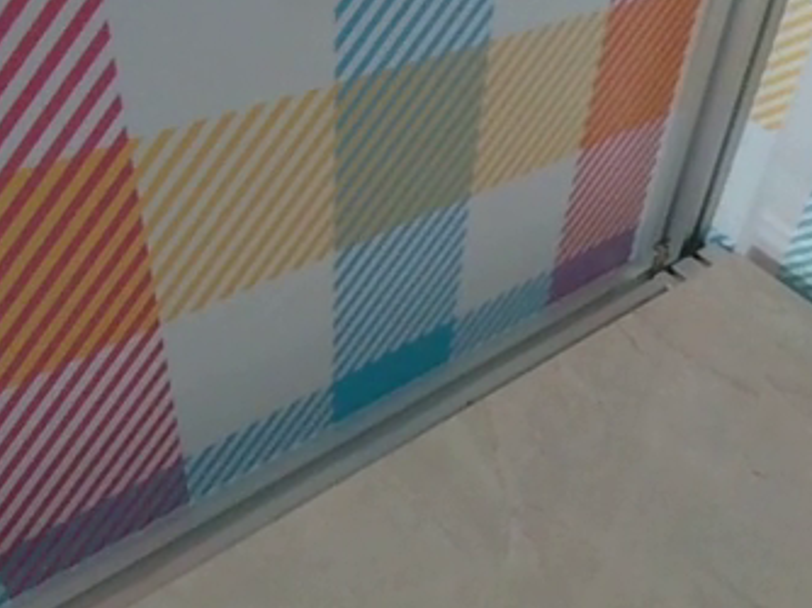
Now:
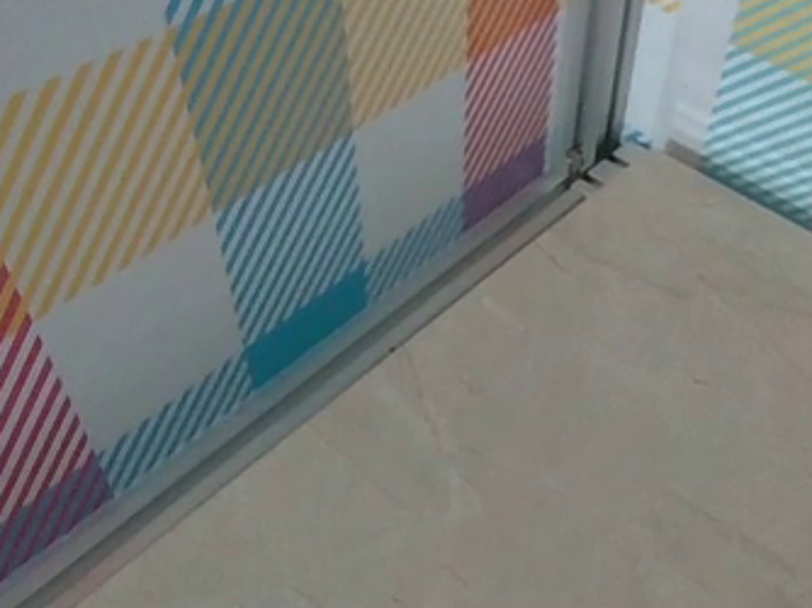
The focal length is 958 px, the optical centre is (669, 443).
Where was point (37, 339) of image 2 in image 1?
[160, 342]
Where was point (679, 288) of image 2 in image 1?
[747, 384]
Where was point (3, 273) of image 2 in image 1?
[147, 277]
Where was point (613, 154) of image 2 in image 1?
[698, 252]
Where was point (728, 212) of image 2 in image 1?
[800, 320]
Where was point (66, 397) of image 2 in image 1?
[171, 400]
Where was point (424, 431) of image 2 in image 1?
[492, 482]
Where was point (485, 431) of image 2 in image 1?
[549, 491]
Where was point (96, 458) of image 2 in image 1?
[182, 462]
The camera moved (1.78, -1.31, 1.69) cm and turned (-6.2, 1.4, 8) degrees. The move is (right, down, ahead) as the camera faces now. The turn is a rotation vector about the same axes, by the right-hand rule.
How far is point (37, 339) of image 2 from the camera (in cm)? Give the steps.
Match in image 1: (160, 342)
Lens distortion: too large to triangulate
Estimated depth: about 36.8 cm
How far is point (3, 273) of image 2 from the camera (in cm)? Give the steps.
Match in image 1: (147, 277)
Lens distortion: too large to triangulate
Estimated depth: about 34.0 cm
